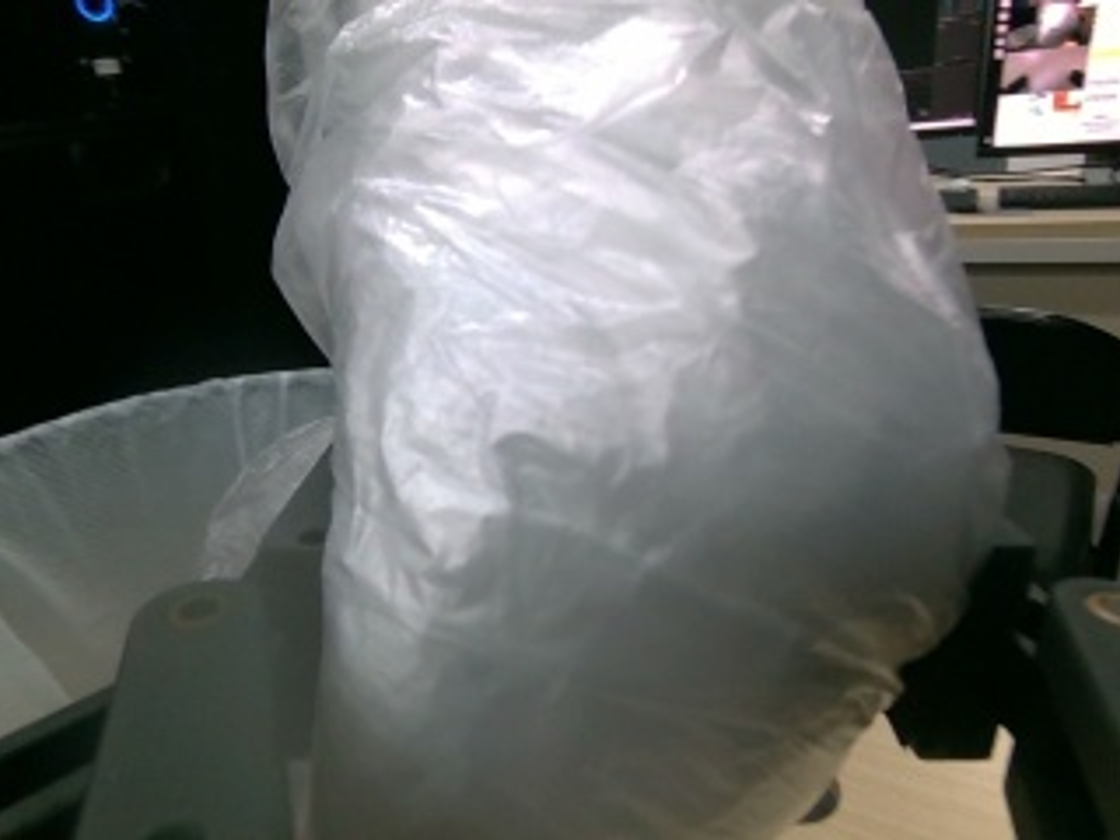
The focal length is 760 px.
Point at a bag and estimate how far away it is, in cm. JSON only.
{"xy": [621, 439], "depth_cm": 6.1}
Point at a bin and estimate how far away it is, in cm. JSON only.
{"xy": [64, 509], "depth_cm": 31.1}
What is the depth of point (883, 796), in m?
0.416
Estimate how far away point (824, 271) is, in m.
0.067
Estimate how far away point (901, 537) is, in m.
0.067
